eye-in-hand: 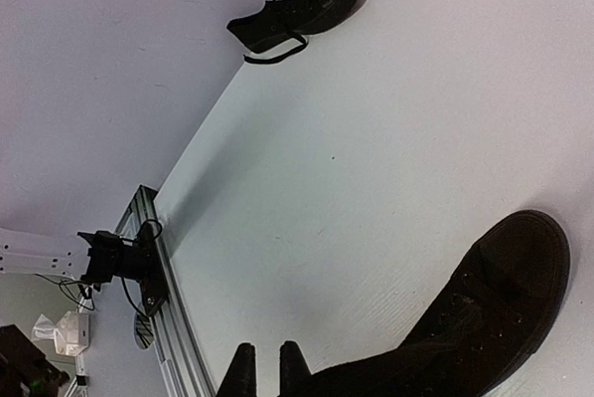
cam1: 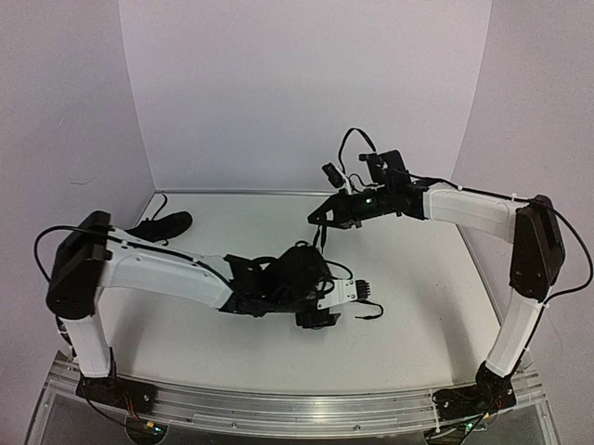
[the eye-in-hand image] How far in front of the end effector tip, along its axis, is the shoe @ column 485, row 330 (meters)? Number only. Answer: 0.058
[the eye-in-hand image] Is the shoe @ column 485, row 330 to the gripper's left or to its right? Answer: right
